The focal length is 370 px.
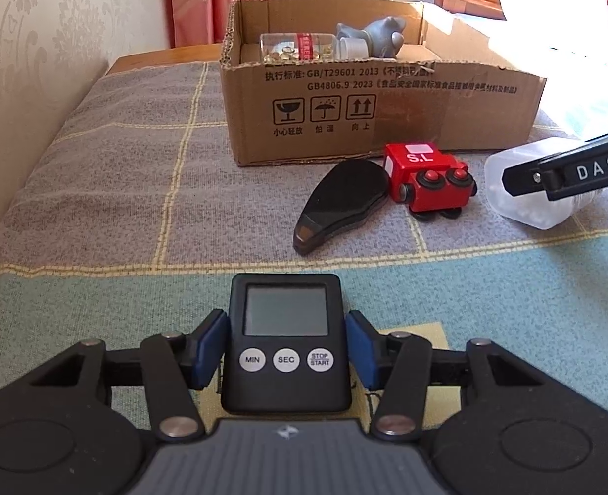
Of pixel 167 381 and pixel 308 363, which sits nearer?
pixel 167 381

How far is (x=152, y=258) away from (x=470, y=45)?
369mm

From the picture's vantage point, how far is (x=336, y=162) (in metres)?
0.26

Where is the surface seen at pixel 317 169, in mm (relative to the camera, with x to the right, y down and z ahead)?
(10, -55, 257)

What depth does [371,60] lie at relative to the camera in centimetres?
20.5

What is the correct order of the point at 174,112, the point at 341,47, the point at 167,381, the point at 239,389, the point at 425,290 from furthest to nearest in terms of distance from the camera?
the point at 174,112 → the point at 341,47 → the point at 425,290 → the point at 239,389 → the point at 167,381

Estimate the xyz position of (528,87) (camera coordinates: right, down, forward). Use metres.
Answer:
(0.177, -0.121, 0.229)

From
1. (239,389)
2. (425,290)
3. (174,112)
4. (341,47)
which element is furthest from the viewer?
(174,112)

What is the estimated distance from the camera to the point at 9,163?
0.737ft

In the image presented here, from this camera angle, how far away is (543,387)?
64 mm

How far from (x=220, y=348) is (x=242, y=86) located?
0.510 ft

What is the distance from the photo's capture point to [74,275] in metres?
0.19

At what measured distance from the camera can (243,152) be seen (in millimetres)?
244

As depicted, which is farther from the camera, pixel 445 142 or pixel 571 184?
pixel 445 142

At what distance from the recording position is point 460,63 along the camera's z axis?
212 mm

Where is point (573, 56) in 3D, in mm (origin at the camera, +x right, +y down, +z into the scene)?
(1015, -684, 955)

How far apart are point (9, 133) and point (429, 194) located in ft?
1.06

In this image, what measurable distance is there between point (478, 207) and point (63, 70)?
0.42 meters

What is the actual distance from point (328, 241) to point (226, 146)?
119 mm

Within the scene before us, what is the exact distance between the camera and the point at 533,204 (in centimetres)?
20.3

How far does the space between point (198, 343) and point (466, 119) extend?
24.4 centimetres

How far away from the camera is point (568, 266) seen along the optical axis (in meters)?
0.21
